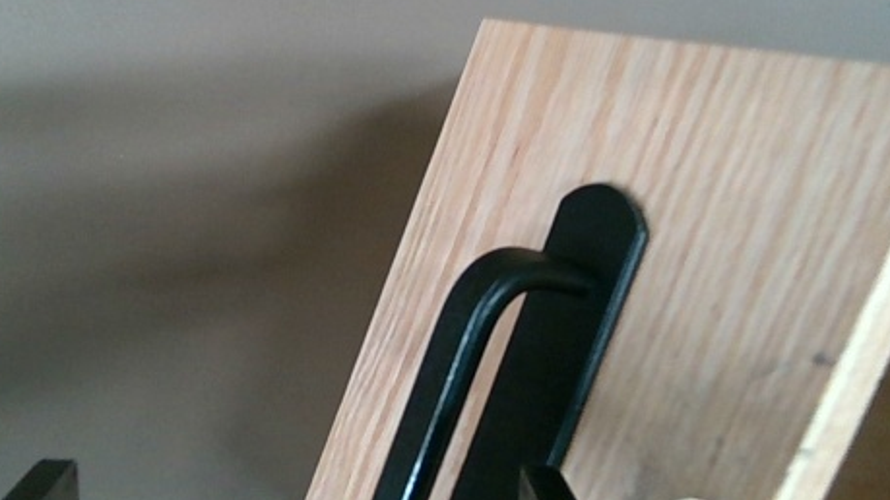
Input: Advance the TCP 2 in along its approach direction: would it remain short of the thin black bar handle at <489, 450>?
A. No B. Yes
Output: A
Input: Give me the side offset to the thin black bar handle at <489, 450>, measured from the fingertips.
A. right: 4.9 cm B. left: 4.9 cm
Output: A
